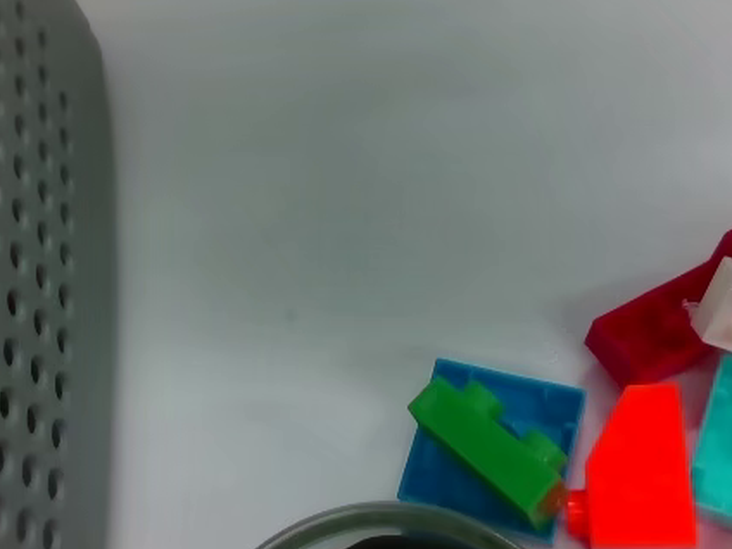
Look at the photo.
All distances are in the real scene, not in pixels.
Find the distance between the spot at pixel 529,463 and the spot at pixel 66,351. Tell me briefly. The distance is about 9.7 cm.
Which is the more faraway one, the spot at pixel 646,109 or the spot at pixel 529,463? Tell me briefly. The more distant is the spot at pixel 646,109.
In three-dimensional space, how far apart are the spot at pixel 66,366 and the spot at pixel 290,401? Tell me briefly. The distance is about 5.1 cm.
